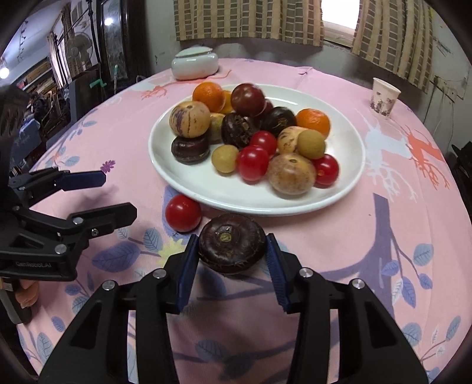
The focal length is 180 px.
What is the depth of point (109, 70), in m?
1.067
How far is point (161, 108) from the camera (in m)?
0.302
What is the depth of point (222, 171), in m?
0.171
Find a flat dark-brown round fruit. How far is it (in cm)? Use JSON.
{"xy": [232, 244], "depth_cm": 10.8}
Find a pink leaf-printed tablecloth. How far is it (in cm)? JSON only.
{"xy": [383, 251], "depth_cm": 12.1}
